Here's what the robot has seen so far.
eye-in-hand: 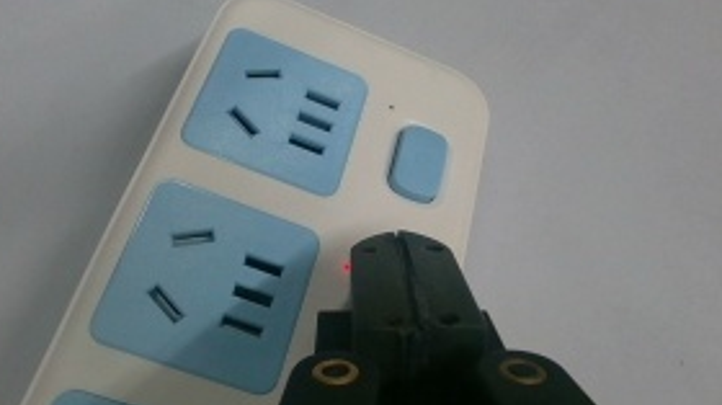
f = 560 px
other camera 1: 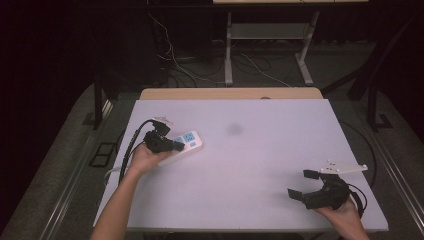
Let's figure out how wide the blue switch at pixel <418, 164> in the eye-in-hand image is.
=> 0.5 in
